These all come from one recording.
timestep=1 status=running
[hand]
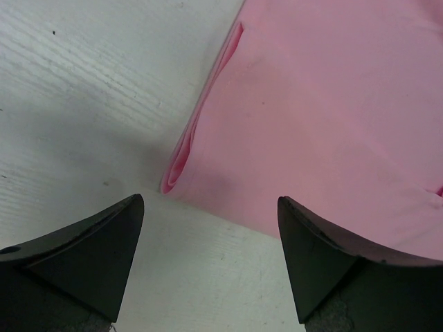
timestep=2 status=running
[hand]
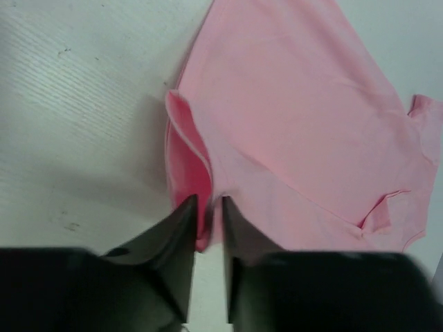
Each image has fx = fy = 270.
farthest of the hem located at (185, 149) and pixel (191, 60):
pixel (191, 60)
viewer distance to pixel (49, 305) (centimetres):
2.9
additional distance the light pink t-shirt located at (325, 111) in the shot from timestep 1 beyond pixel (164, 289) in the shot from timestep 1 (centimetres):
3.9
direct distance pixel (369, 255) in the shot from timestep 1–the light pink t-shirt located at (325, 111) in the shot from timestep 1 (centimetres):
20.0
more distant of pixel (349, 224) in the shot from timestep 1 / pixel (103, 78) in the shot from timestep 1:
pixel (349, 224) in the shot from timestep 1
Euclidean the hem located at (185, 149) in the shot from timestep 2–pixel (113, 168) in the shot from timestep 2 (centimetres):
6.0
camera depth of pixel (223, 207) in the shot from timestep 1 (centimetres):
21.7
